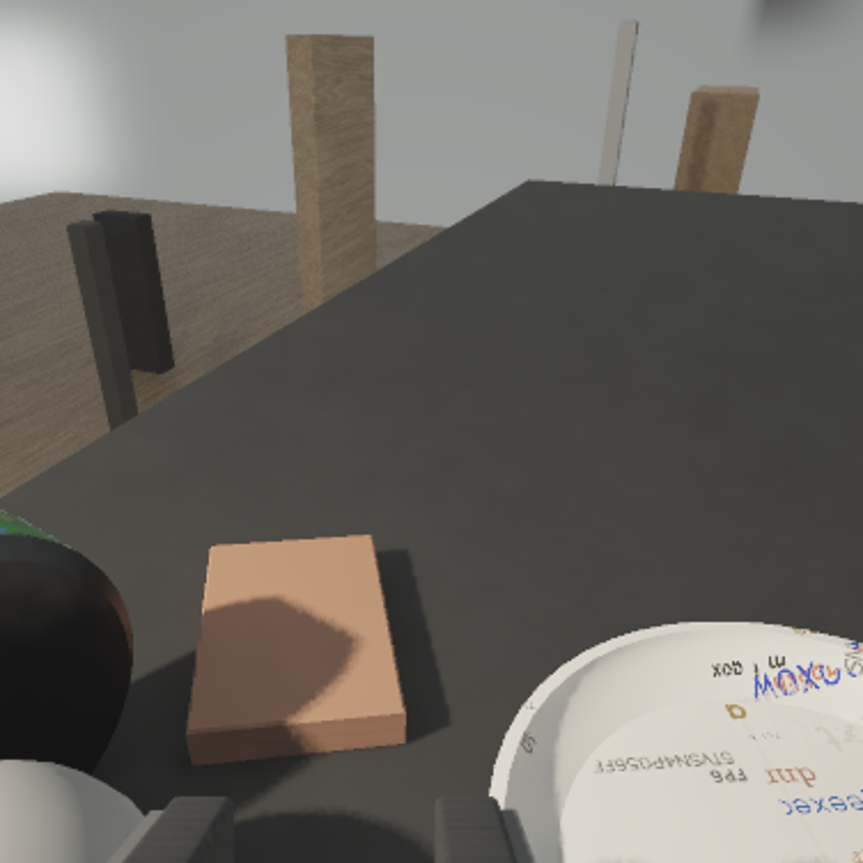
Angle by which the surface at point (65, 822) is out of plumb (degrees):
53
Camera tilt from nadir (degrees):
64
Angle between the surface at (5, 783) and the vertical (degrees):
62
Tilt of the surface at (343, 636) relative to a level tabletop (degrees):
0
